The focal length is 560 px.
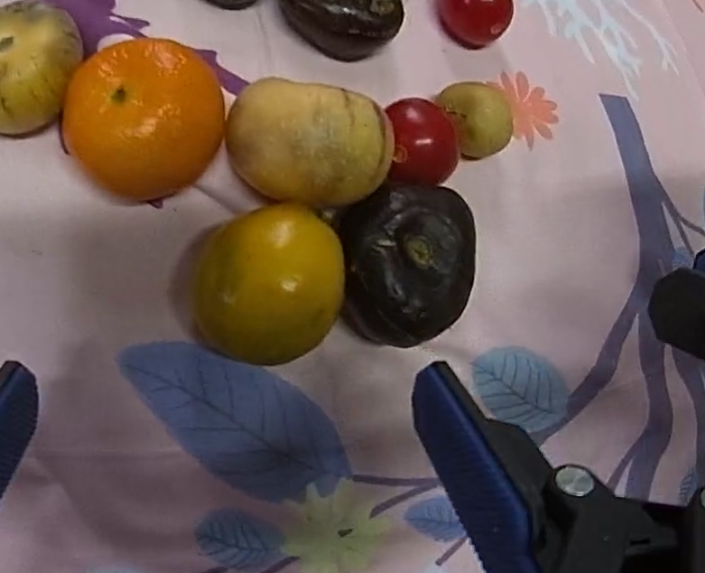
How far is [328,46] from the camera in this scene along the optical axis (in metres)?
0.177

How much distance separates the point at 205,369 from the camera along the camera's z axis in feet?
0.497

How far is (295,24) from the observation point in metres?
0.174

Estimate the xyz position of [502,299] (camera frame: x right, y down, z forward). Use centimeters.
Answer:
(5.3, 0.5, 19.0)

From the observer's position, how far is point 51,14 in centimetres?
12.5

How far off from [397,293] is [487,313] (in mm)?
52

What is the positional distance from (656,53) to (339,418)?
0.836 feet

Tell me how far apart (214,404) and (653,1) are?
1.044ft

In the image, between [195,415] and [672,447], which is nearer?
[195,415]

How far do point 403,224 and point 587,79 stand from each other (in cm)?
14.5

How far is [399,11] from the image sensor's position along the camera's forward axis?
176 mm

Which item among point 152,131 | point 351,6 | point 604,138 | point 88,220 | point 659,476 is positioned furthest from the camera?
point 604,138

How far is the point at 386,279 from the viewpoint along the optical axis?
148mm

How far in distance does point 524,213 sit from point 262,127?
0.111 m

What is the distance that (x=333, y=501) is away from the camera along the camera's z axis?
0.158 metres

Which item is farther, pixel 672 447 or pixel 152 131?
pixel 672 447

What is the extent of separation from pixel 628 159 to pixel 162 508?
232mm

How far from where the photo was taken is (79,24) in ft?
0.471

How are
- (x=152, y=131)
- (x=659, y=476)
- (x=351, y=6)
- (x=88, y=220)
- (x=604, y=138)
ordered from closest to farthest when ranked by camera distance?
(x=152, y=131) → (x=88, y=220) → (x=351, y=6) → (x=659, y=476) → (x=604, y=138)

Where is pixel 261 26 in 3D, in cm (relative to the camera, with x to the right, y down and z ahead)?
(-2.9, -9.0, 17.6)

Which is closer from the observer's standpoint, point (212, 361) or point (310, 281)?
point (310, 281)

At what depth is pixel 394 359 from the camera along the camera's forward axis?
17.2 centimetres

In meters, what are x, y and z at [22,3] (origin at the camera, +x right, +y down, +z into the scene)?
(-0.092, -0.081, 0.123)
